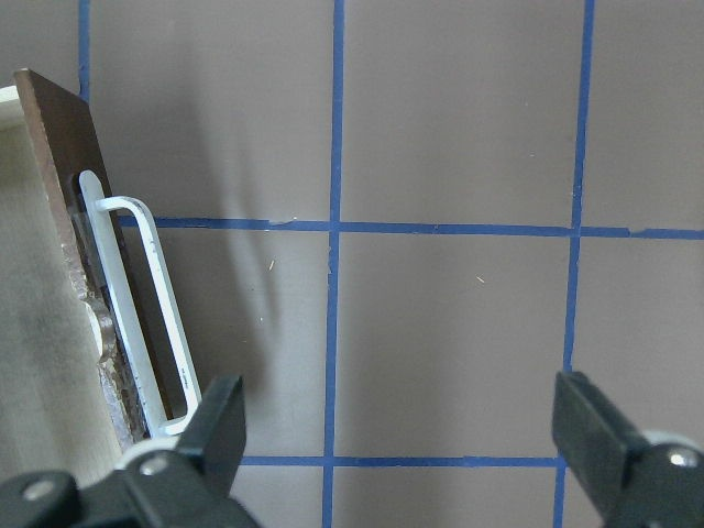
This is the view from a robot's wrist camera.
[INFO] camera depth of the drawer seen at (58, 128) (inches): 12.8
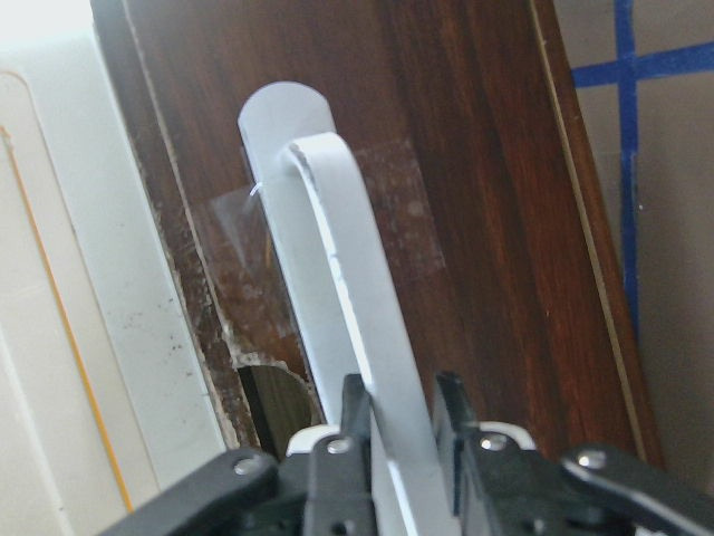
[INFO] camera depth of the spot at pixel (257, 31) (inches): 8.2
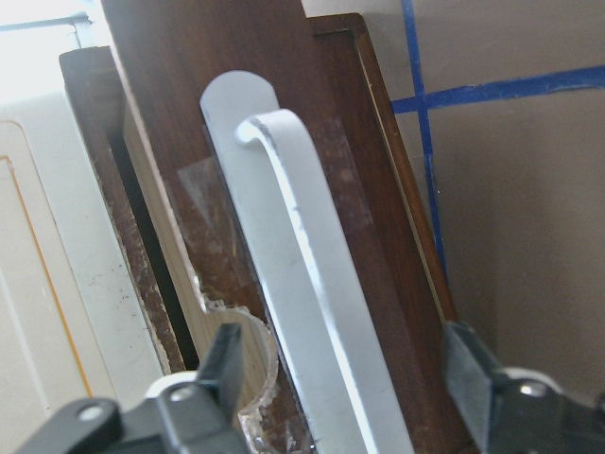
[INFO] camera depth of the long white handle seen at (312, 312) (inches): 6.3
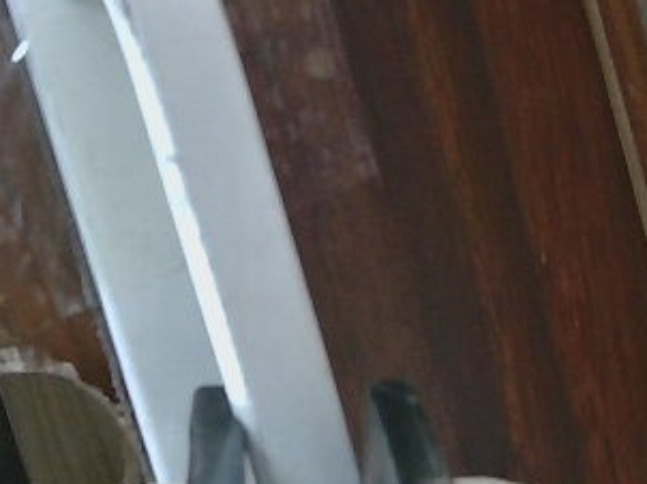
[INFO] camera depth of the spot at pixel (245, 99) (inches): 5.4
